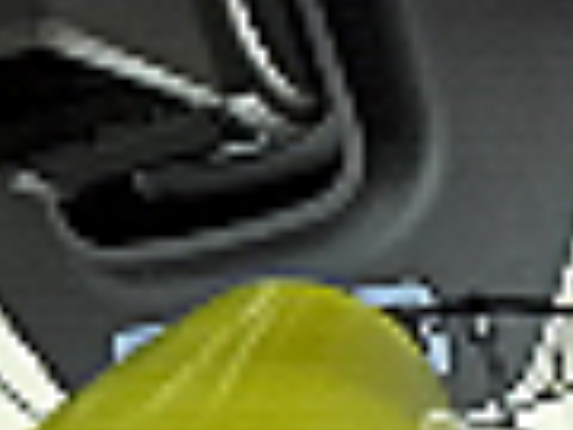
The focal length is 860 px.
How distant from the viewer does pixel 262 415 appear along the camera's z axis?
0.353 feet

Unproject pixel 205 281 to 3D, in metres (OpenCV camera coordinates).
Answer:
(-0.047, 0.039, 0.515)

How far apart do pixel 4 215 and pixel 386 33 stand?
305 millimetres

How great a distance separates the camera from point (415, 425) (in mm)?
118

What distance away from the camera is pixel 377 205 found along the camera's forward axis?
0.451 metres

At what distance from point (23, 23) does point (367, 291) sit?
9.20 inches

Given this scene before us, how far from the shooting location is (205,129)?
423mm

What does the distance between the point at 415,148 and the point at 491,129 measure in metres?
0.041

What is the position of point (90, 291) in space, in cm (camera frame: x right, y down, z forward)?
(-12.6, 4.9, 57.3)

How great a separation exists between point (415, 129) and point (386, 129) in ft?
0.048

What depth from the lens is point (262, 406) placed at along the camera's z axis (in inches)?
4.35

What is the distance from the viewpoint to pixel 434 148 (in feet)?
1.428

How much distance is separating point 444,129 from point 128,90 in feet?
0.521

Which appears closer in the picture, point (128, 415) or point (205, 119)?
point (128, 415)

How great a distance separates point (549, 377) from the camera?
46.1cm

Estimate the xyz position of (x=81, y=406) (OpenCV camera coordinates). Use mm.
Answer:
(-27, 25, 118)

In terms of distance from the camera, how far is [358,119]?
0.423 meters

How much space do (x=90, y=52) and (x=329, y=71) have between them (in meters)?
0.124

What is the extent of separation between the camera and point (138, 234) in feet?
1.752
